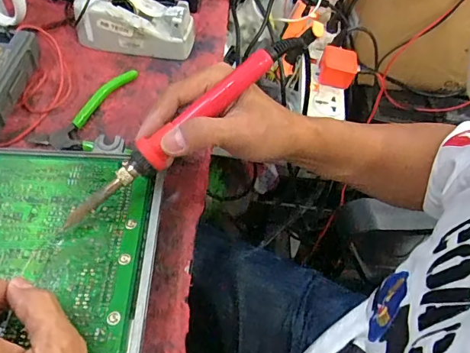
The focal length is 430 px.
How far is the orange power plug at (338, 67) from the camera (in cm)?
62.7
